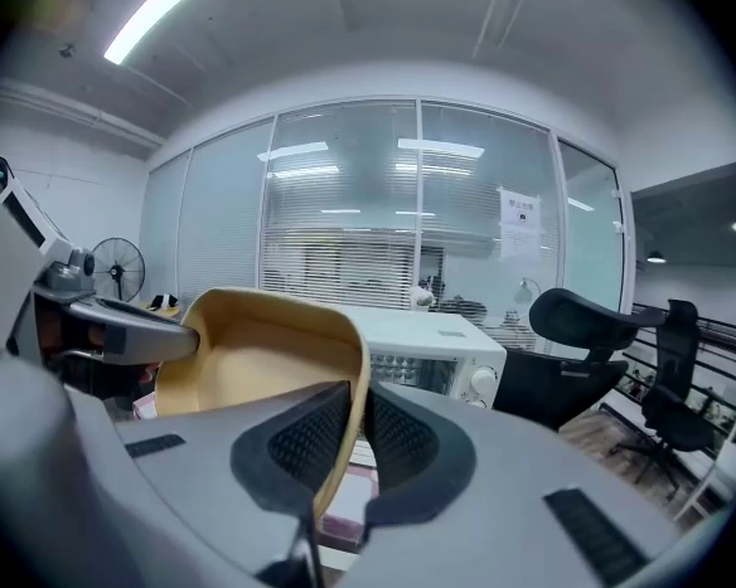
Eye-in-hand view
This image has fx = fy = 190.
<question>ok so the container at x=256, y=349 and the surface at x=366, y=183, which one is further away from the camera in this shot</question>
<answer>The surface at x=366, y=183</answer>
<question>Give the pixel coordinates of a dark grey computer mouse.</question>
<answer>Not in the image</answer>
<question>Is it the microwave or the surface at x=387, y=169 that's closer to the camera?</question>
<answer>The microwave</answer>
